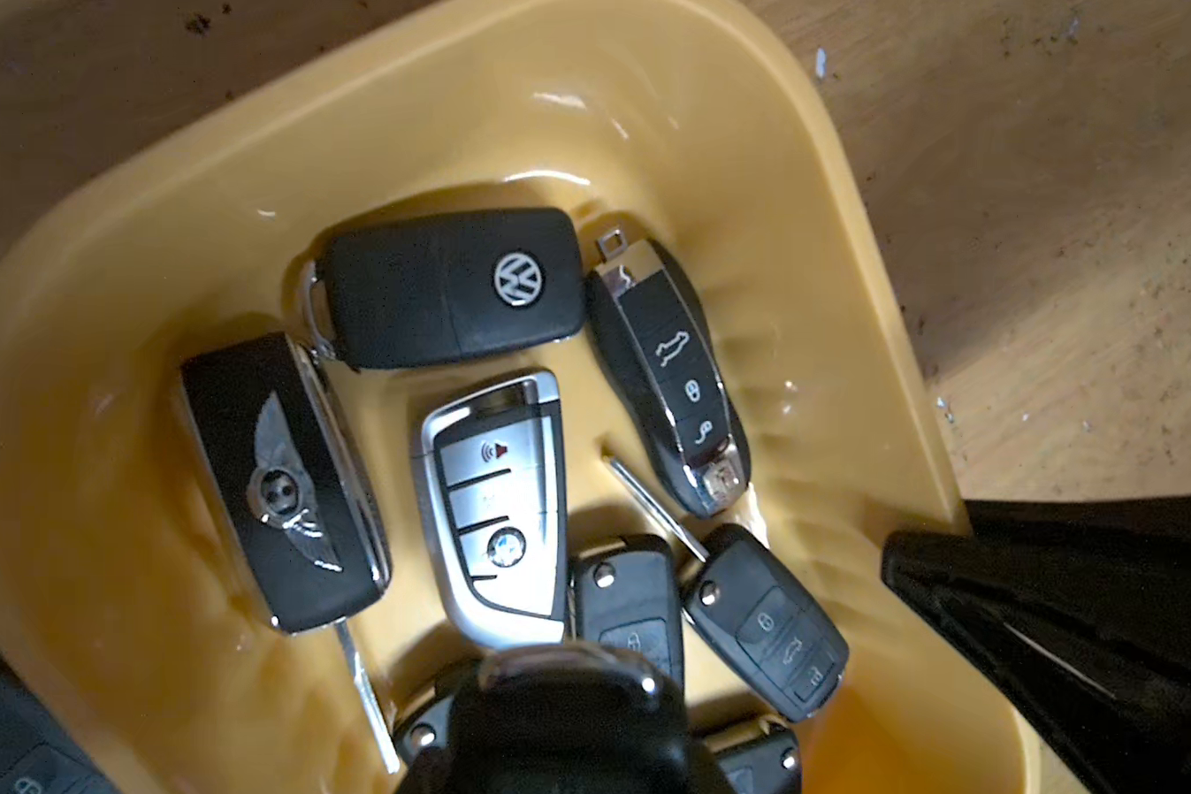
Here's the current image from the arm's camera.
Work out how far the black car key seen at (444, 289) is from the camera's viewpoint. Round it. Tell me briefly. 0.14m from the camera.
Please estimate the real-world length of the black car key seen at (444, 289), taking its longest visible dimension. Round it. Tell me briefly. Around 0.07m, longest side.
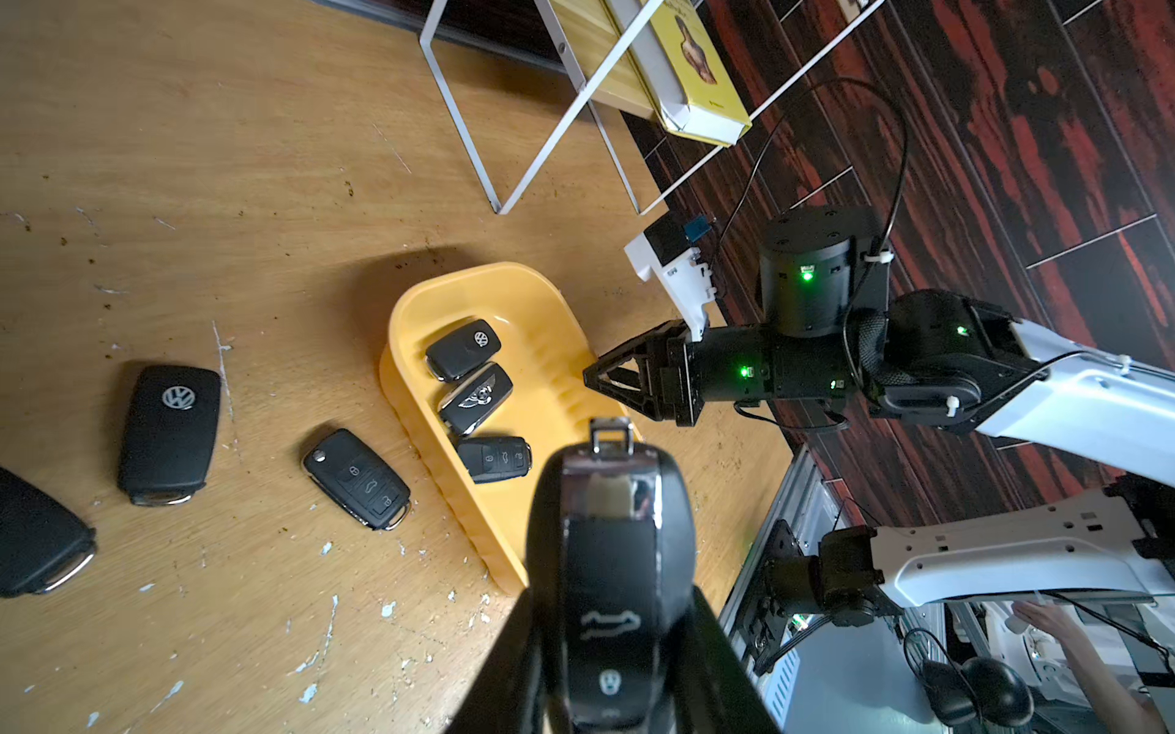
Work out how far the shallow yellow tray is from the camera's viewpoint. Round it. Tell me briefly. 0.38m from the camera.
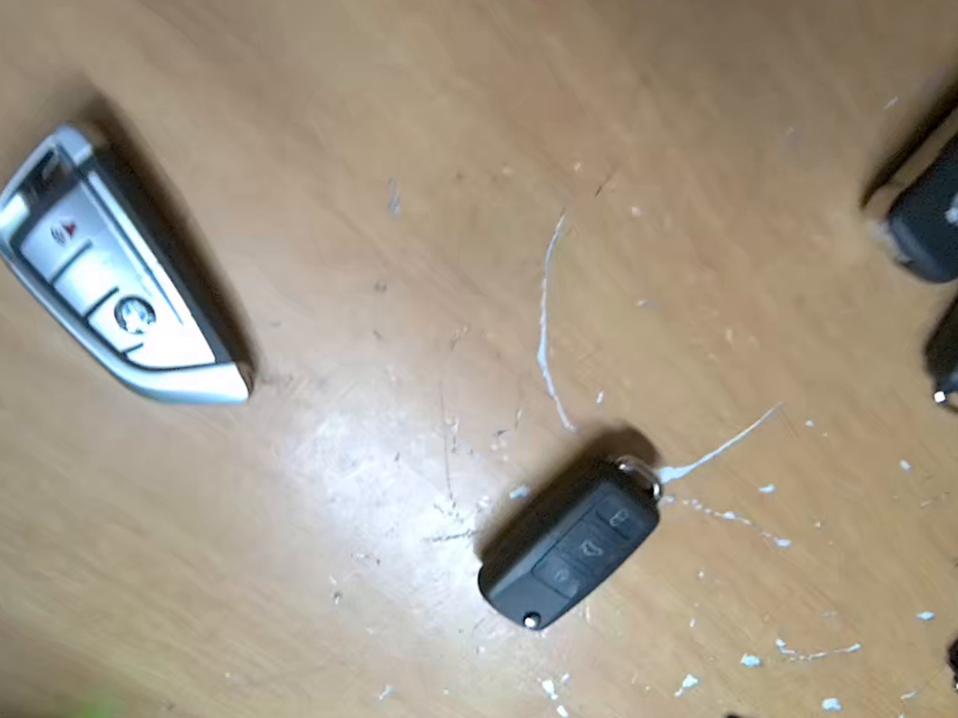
Work out how far the silver-trimmed car key seen at (79, 234) is from the camera's viewpoint. Round it. Tell me briefly. 0.16m from the camera.
